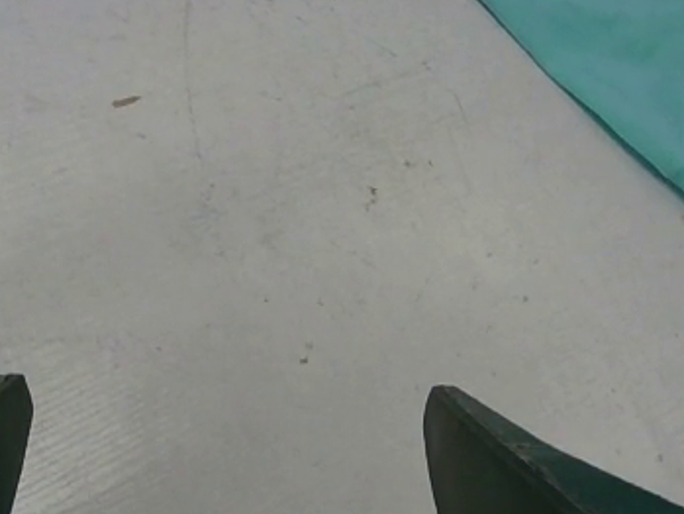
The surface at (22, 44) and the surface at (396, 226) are 17.6 cm apart.
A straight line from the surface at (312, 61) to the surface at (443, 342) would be 14.0 cm long.
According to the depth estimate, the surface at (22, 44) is 31.3 cm from the camera.
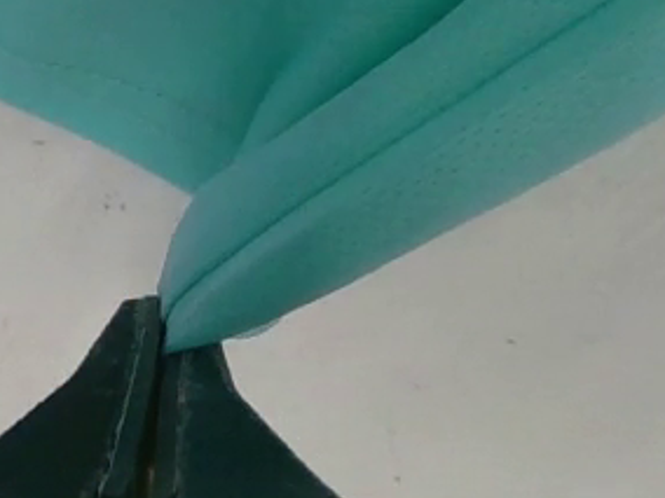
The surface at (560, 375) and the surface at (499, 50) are 9.5 cm apart.
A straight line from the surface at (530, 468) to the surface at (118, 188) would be 12.6 cm long.
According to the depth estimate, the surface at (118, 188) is 18.0 cm from the camera.
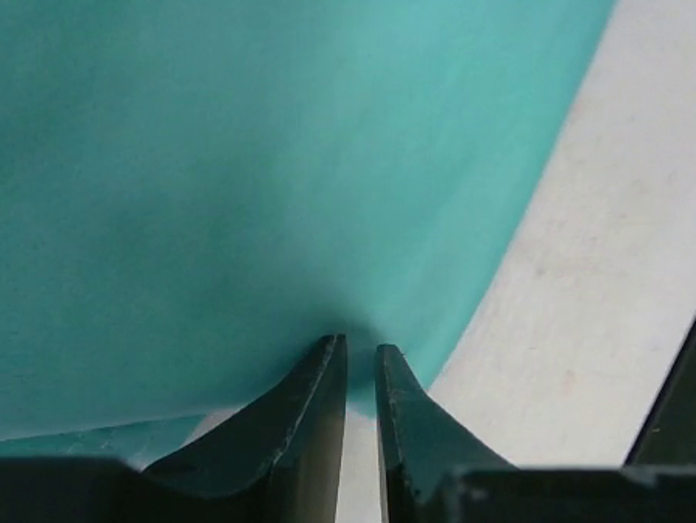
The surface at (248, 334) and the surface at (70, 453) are 4.7 cm apart.
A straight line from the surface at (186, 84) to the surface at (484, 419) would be 14.6 cm long.
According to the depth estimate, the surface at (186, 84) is 12.7 cm from the camera.
